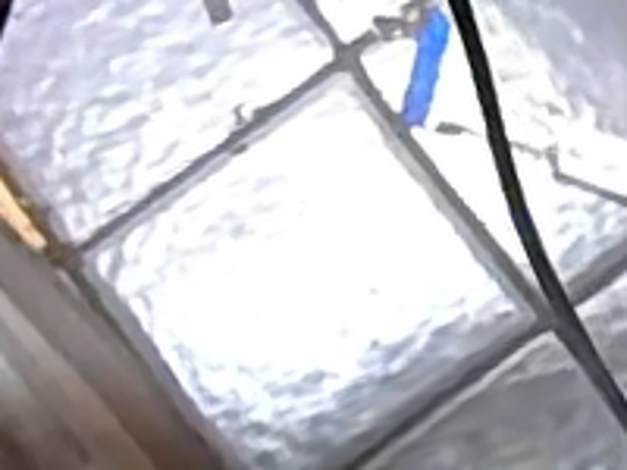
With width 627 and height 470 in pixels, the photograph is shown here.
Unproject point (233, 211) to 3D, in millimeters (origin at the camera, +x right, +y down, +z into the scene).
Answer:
(-35, -10, 795)

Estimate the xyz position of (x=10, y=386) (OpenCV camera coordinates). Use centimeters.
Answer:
(-10.8, 5.5, 65.2)

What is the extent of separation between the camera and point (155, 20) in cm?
82.2

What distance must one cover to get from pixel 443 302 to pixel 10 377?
0.201 m

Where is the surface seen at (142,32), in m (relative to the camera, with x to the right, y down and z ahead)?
(-0.077, -0.093, 0.821)

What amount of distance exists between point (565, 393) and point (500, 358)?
1.28 inches

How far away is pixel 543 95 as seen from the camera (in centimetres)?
77.9

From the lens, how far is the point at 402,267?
772 mm

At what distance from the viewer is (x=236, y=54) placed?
0.812 meters

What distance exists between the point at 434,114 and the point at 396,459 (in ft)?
0.508

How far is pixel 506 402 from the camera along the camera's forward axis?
750 mm

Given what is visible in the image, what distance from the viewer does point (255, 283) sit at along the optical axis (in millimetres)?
785

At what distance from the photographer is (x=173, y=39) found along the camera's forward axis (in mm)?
820

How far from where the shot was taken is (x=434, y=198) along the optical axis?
770mm

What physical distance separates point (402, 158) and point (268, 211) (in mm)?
65

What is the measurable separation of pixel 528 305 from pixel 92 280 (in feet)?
0.640

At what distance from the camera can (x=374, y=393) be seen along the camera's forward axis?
2.506 feet
